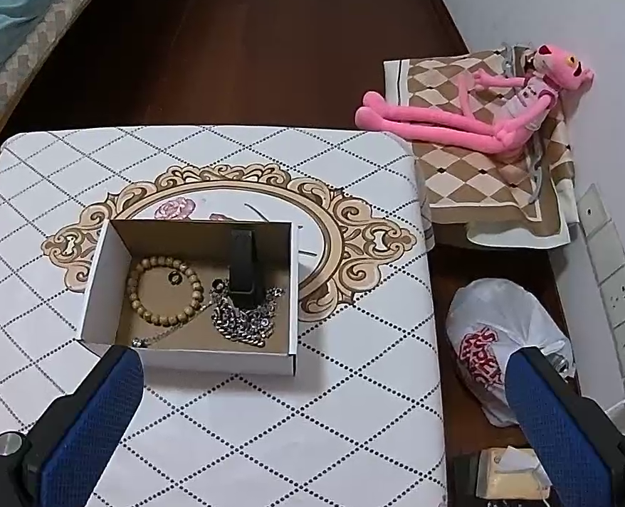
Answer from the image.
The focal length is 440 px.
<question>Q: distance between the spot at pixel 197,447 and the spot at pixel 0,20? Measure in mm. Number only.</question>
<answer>777</answer>
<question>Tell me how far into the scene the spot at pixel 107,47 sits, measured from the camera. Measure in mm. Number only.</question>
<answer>1347</answer>
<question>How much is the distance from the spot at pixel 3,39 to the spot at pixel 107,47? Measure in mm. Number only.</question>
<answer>872</answer>
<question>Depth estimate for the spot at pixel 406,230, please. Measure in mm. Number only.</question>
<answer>466</answer>
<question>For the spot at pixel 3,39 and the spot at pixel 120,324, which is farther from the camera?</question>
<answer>spot at pixel 3,39</answer>
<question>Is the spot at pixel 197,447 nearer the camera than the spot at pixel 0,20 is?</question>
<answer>yes</answer>
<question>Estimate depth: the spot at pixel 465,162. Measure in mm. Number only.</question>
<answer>816</answer>
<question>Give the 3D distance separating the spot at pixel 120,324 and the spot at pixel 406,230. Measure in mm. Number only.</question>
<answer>312</answer>
